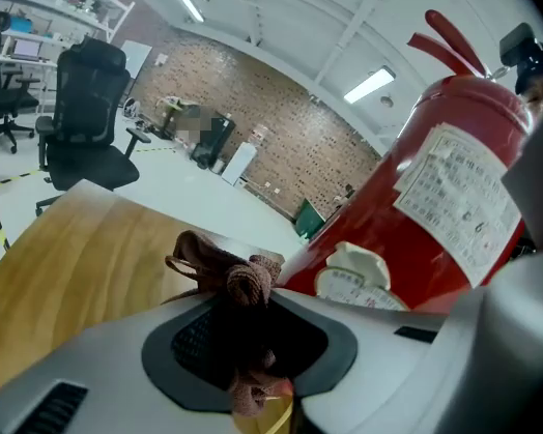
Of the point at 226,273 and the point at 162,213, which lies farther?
the point at 162,213

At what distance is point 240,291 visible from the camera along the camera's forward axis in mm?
93

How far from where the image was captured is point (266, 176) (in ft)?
10.562

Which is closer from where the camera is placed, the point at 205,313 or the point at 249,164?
the point at 205,313

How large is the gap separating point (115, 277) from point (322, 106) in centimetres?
368.5

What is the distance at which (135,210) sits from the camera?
0.254 metres

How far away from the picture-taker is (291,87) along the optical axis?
99.93 inches

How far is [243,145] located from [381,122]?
284.4cm

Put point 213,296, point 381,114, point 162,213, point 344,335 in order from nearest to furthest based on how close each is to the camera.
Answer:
point 344,335, point 213,296, point 162,213, point 381,114

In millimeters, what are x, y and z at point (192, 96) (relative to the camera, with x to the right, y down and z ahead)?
(-1537, -2456, 2407)

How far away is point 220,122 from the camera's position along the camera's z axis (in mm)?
2406

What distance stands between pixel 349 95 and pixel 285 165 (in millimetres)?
1722

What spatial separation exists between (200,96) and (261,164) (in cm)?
190.3

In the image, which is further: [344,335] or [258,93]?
[258,93]

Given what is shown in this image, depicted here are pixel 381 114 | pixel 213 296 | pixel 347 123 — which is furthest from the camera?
pixel 347 123

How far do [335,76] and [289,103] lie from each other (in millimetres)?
999

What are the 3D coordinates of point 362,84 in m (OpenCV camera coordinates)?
(1.267, -1.700, 1.564)

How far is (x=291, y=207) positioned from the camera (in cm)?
354.8

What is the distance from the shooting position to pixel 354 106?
2687mm

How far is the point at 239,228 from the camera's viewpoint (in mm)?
2010

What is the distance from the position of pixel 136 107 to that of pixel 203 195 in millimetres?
2797

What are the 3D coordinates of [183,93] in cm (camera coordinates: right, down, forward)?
(-171.9, -254.8, 235.0)

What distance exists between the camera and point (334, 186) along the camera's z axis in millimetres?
3407
